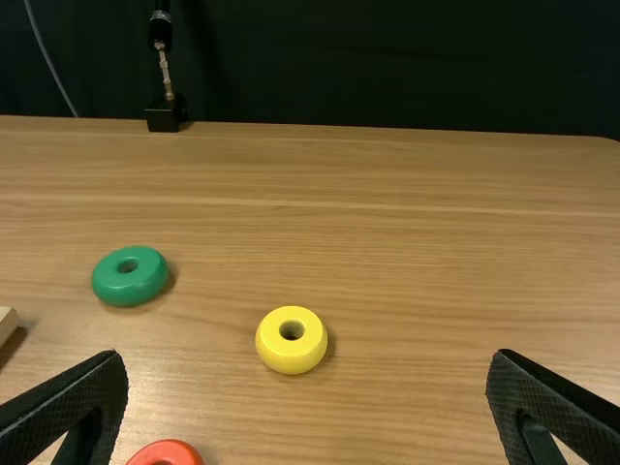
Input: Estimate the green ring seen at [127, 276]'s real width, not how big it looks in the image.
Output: about 0.057 m
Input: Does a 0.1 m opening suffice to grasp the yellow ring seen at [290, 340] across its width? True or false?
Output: true
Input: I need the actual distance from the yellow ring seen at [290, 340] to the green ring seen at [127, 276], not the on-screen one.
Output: about 0.141 m
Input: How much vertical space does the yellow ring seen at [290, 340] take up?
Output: about 0.022 m
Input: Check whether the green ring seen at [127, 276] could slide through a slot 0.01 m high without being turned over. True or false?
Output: false
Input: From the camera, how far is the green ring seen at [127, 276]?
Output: about 0.291 m
